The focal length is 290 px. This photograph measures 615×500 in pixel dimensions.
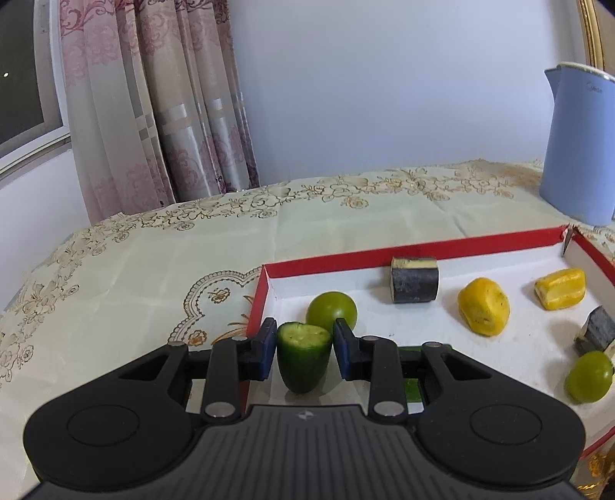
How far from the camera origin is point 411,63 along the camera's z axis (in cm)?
74.3

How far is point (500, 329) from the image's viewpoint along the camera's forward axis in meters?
0.161

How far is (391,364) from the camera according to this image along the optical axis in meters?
0.081

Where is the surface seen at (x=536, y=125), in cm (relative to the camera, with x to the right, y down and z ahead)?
(79.3, -44.8, 67.0)

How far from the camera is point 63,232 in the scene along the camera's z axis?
0.606 m

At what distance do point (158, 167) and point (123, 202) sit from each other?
13.0 centimetres

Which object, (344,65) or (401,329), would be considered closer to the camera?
(401,329)

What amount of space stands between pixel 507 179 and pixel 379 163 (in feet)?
2.120

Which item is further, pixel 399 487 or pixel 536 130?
pixel 536 130

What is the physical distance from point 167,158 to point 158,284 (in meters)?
0.555

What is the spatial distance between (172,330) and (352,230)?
0.211 m

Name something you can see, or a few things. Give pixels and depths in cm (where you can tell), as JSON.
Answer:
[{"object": "red-walled tray", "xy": [423, 252]}, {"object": "cloth-covered desk", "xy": [154, 269], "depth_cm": 30.3}]

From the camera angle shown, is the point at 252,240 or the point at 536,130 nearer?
the point at 252,240

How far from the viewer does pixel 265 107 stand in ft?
3.365

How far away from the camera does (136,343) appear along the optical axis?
212 mm

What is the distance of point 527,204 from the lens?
0.321 metres

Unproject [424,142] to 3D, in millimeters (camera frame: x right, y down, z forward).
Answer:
(417, -396, 889)

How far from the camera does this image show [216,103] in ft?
2.695
